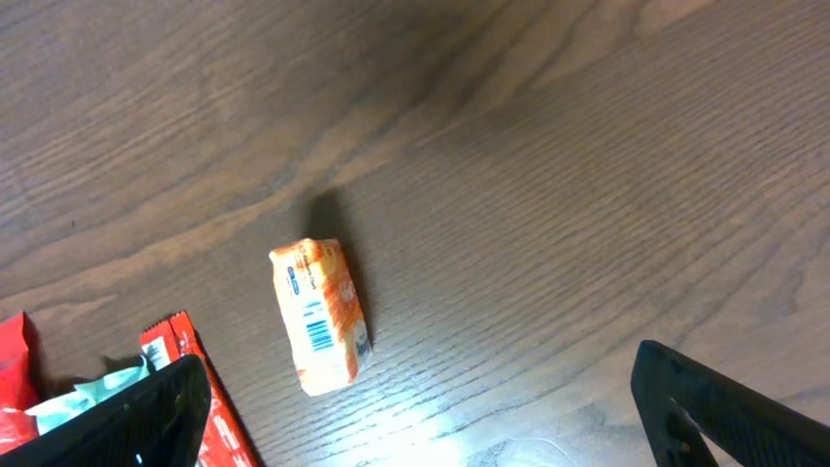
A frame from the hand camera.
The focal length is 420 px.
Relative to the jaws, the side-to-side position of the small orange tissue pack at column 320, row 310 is 4.4 centimetres to the left.
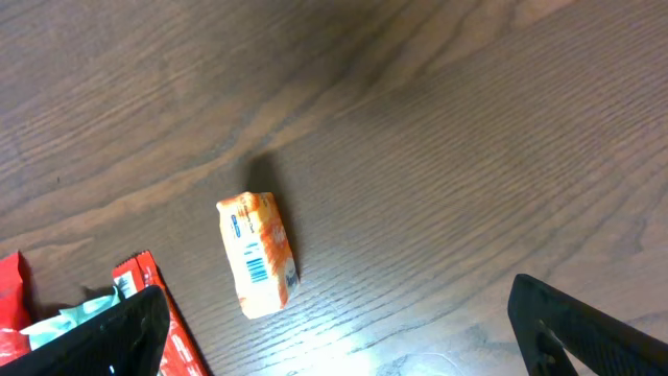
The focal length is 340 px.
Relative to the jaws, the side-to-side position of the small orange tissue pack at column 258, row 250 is 4.4 centimetres to the left.
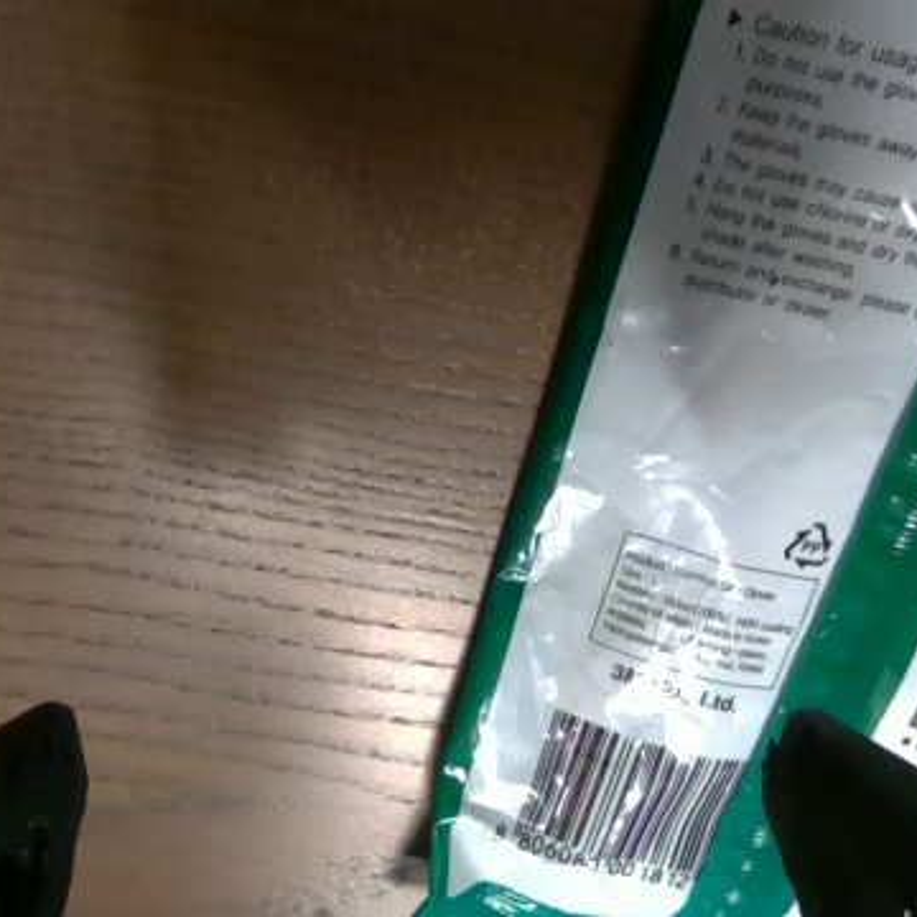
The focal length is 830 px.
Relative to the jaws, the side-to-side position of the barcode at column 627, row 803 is 3.9 centimetres to the right.
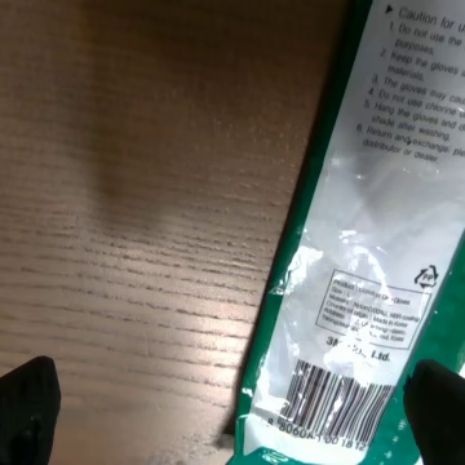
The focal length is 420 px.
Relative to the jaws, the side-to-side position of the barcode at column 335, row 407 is 3.9 centimetres to the right.
